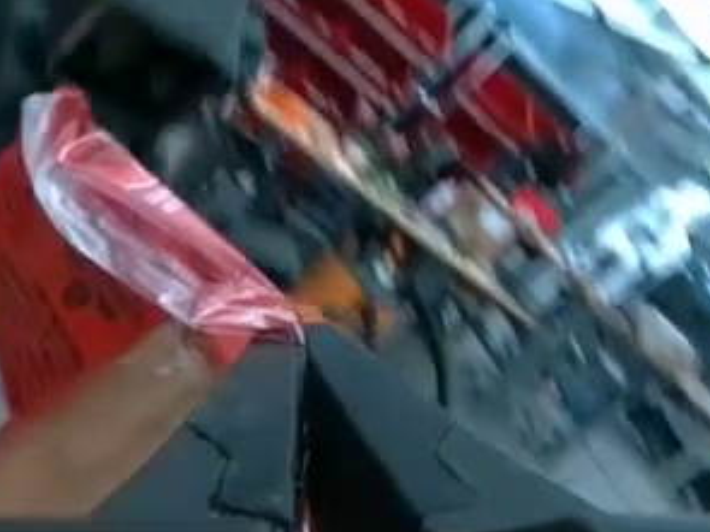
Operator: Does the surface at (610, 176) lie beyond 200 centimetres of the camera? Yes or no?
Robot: Yes
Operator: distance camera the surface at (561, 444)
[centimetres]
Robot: 410.4 centimetres
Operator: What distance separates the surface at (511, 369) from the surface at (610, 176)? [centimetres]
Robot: 119.8 centimetres
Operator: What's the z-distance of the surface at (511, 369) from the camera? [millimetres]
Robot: 3841 millimetres
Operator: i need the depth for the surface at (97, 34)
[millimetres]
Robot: 214 millimetres
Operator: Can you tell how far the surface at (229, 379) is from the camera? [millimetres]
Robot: 85 millimetres
